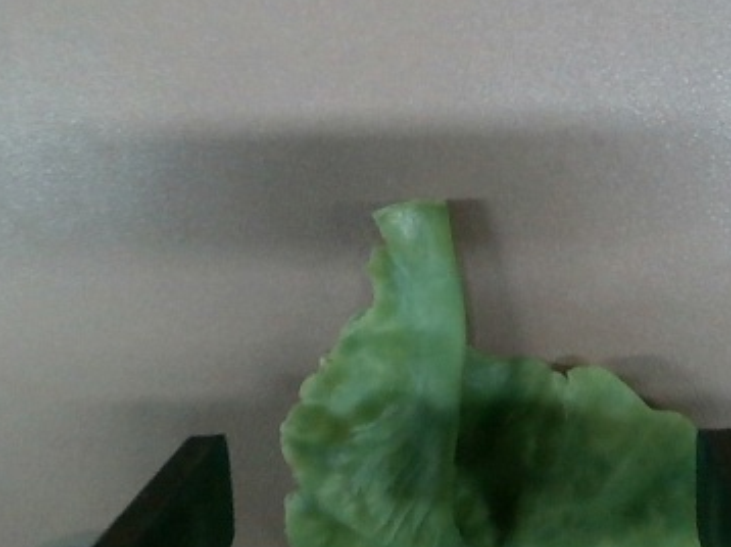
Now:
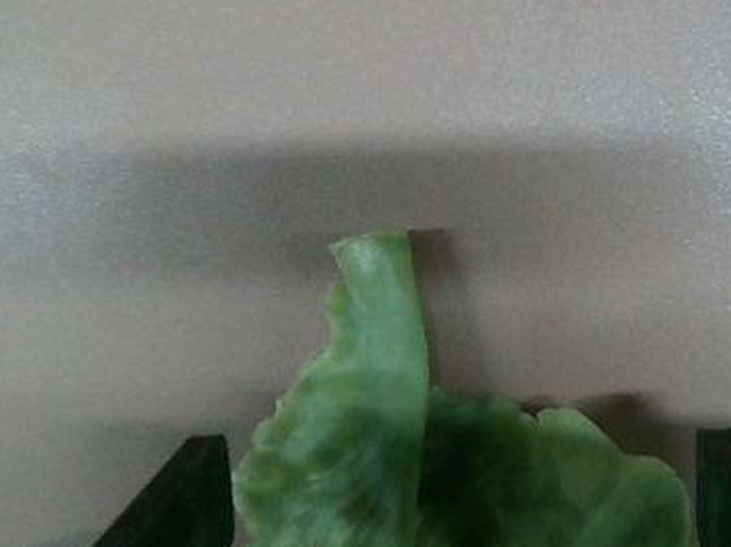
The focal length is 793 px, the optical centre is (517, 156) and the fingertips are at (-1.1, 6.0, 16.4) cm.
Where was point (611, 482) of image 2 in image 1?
[636, 436]
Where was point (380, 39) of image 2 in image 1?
[419, 18]
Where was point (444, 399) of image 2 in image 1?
[479, 359]
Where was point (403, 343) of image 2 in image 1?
[442, 304]
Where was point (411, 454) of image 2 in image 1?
[449, 408]
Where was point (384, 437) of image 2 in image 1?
[424, 392]
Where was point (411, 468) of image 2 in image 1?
[449, 421]
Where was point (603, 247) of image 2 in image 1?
[629, 217]
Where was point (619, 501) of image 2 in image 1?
[643, 453]
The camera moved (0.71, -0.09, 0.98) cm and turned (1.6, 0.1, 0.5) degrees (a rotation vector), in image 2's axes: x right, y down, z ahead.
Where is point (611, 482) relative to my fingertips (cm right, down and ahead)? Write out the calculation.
Same point in image 1: (636, 436)
Lens distortion: small
With the camera's turn undone = (636, 436) rotated by (-1.6, -0.1, -0.5) degrees = (638, 460)
Disparity in x = 638 − 611 = 27 px
Pixels from centre = 638 − 517 = 121 px
Depth = (focal length × move right − pixels from centre × move ahead) / disparity = (793 × 0.71 − 121 × 0.98) / 27 = (563.03 − 118.58) / 27 = 444.45 / 27 = 16.5 cm
Right of the camera = (x − centre x) × depth / focal length = (611 − 517) × 16.5 / 793 = 2.0 cm
Down from the camera = (y − centre y) × depth / focal length = (482 − 156) × 16.5 / 793 = 6.8 cm
From the fingertips = (right, down, depth) − fingertips = (2.0, 6.8, 16.5) − (-1.1, 6.0, 16.4) = (3.1, 0.8, 0.1) cm
Between the fingers? maybe
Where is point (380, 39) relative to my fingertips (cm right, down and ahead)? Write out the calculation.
Same point in image 1: (419, 18)
Lens distortion: small
With the camera's turn undone = (419, 18) rotated by (-1.6, -0.1, -0.5) degrees = (417, 42)
Disparity in x = 417 − 380 = 37 px
Pixels from centre = 417 − 517 = -100 px
Depth = (focal length × move right − pixels from centre × move ahead) / disparity = (793 × 0.71 − (-100) × 0.98) / 37 = (563.03 − (-98)) / 37 = 661.03 / 37 = 17.9 cm
Right of the camera = (x − centre x) × depth / focal length = (380 − 517) × 17.9 / 793 = -3.1 cm
Down from the camera = (y − centre y) × depth / focal length = (39 − 156) × 17.9 / 793 = -2.6 cm
From the fingertips = (right, down, depth) − fingertips = (-3.1, -2.6, 17.9) − (-1.1, 6.0, 16.4) = (-2.0, -8.6, 1.5) cm
Between the fingers? no
